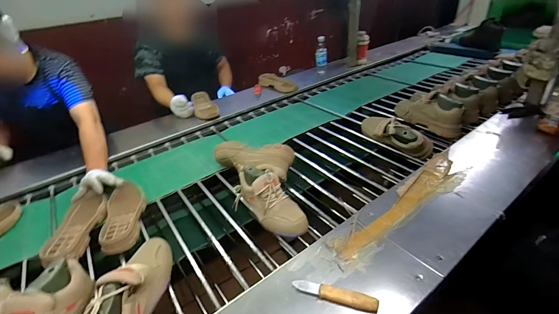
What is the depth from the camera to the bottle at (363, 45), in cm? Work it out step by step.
Edge pixels: (364, 30), (361, 64)
Physical size parallel to the image plane ≈ 21.1 cm
Apparent size = √((364 − 361)² + (64 − 30)²) = 34 px
Focal length ≈ 290 px
Distance from the camera = focal length × physical size ÷ apparent size = 290 × 21.1 ÷ 34 = 180.0 cm
